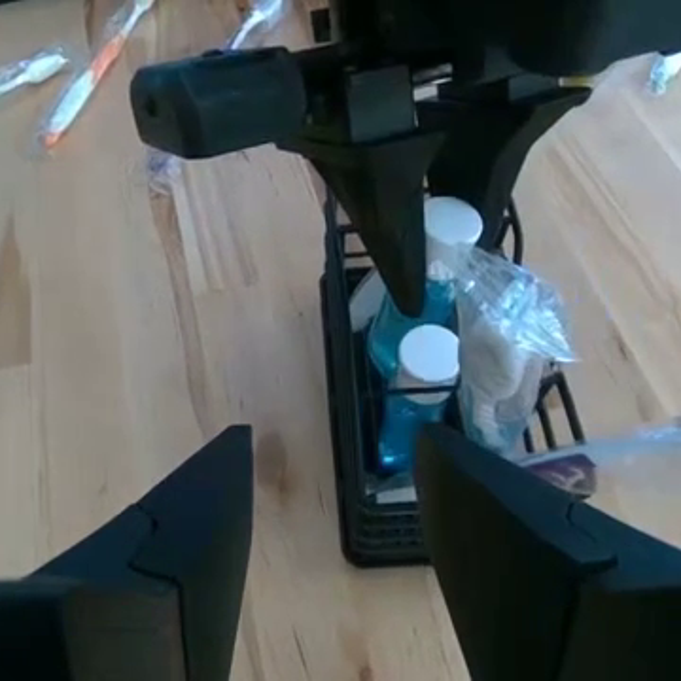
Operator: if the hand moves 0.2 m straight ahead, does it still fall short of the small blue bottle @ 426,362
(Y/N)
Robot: N
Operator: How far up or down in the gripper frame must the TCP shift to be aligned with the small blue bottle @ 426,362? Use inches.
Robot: Down by 1.0 in
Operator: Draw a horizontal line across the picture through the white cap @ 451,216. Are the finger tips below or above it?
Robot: Below
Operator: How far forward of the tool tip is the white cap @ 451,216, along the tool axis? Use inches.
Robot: 4.5 in
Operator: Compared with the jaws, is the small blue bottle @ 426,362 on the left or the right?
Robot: Right
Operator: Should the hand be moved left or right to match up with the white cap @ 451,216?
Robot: Right
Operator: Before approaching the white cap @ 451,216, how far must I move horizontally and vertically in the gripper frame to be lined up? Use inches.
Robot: Right by 1.8 in, up by 0.8 in
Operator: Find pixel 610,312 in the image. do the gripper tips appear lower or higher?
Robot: Lower
